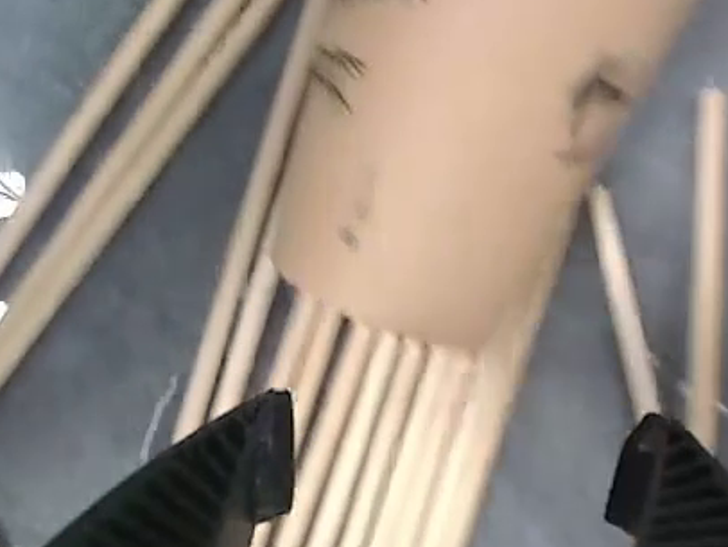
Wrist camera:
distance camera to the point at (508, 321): 19 centimetres
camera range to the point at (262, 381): 20 centimetres
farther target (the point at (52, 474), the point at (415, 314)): the point at (52, 474)
